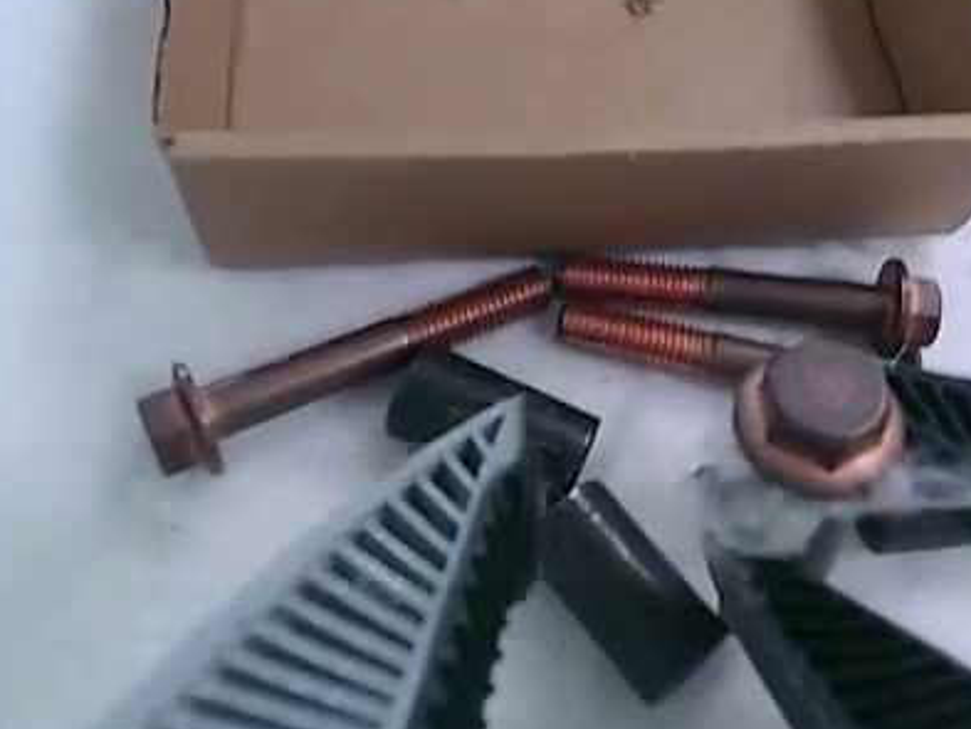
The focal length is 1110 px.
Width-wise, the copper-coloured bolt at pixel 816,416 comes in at 20 mm.
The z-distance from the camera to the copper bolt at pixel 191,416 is 187 mm.
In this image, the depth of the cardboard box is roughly 239 mm.
